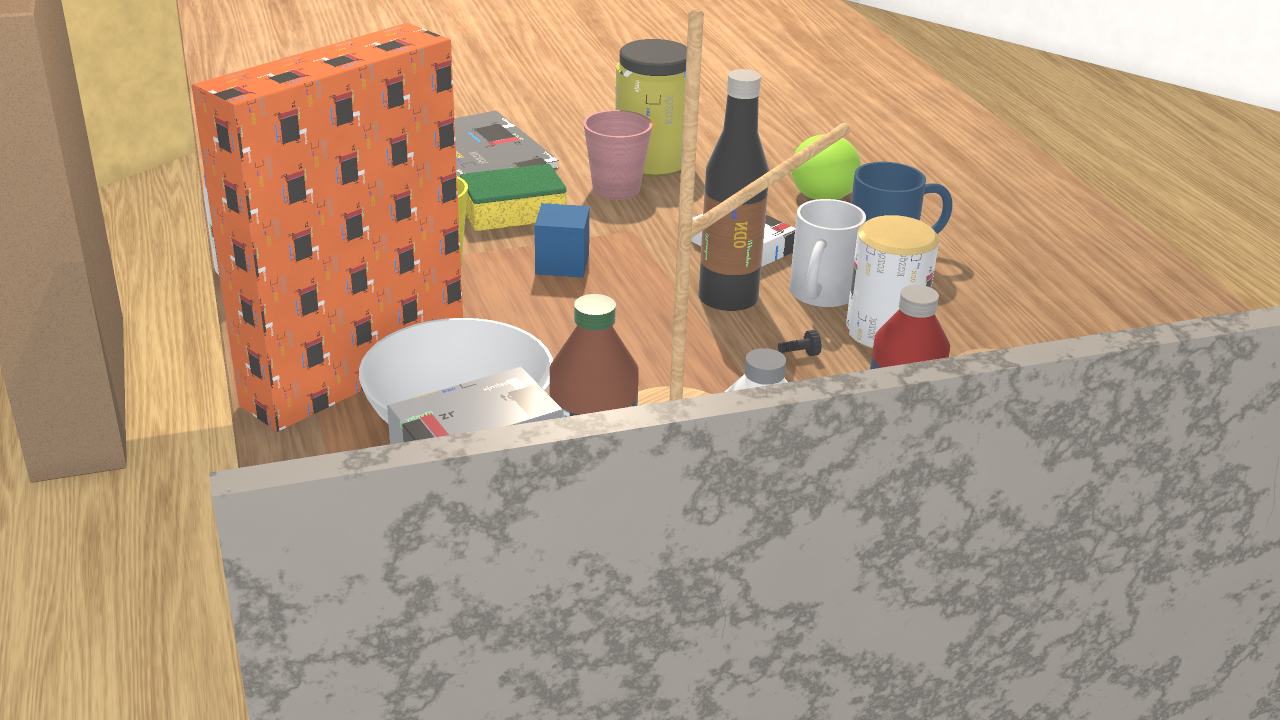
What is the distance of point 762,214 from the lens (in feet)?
4.40

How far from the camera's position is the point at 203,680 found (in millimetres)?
2199

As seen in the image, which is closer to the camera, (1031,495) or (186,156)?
(1031,495)

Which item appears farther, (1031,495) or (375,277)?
(375,277)

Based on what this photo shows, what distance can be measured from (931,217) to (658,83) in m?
0.34

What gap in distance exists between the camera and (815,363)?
4.282 ft

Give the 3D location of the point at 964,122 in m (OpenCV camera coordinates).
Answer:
(0.414, -0.303, 1.801)

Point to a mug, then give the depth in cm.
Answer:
(824, 251), 136.2 cm

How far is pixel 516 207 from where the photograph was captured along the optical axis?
4.940ft

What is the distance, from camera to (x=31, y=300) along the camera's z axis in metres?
2.42

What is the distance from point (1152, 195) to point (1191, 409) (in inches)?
123.78

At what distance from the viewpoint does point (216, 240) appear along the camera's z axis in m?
1.13

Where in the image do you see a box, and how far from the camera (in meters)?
(330, 211), 1.136 meters

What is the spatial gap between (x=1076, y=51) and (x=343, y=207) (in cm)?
399.5

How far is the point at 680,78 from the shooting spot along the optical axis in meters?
1.58

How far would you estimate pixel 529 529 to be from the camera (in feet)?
2.47

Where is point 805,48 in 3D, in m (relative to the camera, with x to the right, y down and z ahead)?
(0.236, -0.444, 2.013)

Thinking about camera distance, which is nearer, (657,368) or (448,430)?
(448,430)

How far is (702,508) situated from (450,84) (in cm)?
53.9
